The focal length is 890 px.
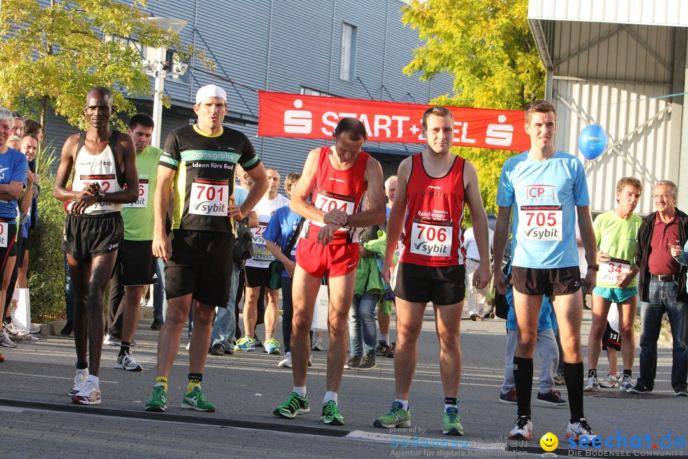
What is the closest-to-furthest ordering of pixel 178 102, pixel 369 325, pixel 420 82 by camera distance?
pixel 369 325 → pixel 178 102 → pixel 420 82

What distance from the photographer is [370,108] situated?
16188 millimetres

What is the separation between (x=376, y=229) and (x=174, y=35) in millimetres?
10420

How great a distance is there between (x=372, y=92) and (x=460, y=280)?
3485 cm

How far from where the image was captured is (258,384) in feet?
26.5

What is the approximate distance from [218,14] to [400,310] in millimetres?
26999

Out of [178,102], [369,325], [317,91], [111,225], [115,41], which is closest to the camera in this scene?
[111,225]

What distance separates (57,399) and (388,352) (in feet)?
19.0

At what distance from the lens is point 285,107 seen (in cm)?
1594

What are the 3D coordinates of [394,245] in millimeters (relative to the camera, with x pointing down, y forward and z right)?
(113, 6434, 368)

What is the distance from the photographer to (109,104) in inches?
264

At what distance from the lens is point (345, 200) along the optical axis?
6336 millimetres

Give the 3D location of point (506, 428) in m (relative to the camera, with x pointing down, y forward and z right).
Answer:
(1.46, 6.50, 1.19)

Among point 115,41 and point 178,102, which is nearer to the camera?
point 115,41

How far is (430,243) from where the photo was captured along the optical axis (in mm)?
6180

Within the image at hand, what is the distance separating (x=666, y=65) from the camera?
20.4 meters

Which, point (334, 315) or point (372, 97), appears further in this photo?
point (372, 97)

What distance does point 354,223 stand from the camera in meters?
6.16

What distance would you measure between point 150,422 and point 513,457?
232 centimetres

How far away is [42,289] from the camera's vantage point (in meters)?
11.4

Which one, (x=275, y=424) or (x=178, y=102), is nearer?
(x=275, y=424)

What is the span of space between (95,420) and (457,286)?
8.43 ft

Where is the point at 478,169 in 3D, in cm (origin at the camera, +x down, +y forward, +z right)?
(-169, 2519, 383)
